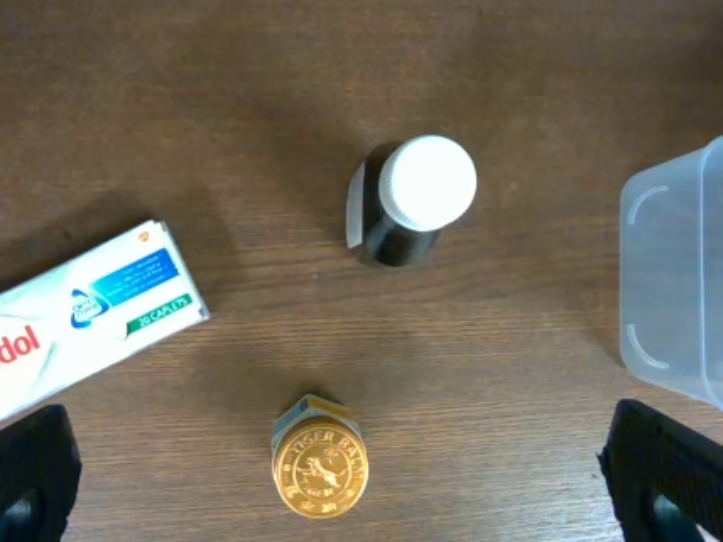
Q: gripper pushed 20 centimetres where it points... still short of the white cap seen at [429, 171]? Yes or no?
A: No.
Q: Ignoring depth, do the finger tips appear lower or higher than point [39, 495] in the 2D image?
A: Higher.
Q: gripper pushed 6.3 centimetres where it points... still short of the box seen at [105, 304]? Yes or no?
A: Yes.
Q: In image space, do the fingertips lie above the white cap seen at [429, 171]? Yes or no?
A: No.
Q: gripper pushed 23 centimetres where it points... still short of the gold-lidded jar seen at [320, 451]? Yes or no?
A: No.
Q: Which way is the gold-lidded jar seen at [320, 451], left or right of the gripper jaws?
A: left
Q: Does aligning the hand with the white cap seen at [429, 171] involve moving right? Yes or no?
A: Yes.
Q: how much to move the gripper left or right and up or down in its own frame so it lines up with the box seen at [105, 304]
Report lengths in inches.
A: 4.2 to the left, then 2.4 down
